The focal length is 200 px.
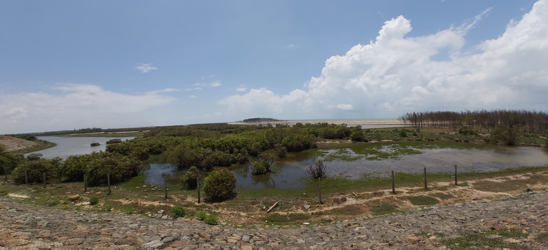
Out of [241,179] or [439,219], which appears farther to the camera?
[241,179]

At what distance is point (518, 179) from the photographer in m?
14.9

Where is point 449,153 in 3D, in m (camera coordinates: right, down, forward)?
(22.90, 3.72, 26.45)

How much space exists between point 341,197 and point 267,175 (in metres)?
8.81

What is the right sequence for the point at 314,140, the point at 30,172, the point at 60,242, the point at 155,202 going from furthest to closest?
the point at 314,140 → the point at 30,172 → the point at 155,202 → the point at 60,242

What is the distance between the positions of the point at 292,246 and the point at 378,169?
635 inches

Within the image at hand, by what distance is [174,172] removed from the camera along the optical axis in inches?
866

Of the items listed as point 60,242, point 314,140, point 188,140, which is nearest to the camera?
point 60,242

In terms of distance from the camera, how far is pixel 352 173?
62.2ft

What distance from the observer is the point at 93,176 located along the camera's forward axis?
1661cm

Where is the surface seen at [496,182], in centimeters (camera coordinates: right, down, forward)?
(1541, 401, 1405)

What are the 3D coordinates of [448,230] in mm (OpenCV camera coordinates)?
(5937, 3559, 6867)

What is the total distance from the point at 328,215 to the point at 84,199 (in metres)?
15.0

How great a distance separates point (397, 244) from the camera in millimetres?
6203

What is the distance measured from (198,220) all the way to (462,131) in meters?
58.2

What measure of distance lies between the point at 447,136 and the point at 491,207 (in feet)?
138

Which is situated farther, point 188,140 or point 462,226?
point 188,140

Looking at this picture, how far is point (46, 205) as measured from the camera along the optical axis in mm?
11422

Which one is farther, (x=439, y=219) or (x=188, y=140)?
(x=188, y=140)

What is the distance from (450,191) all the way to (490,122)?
6120cm

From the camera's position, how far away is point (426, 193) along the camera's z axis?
41.5ft

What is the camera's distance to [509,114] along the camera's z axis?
156ft

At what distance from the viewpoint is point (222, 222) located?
31.2ft
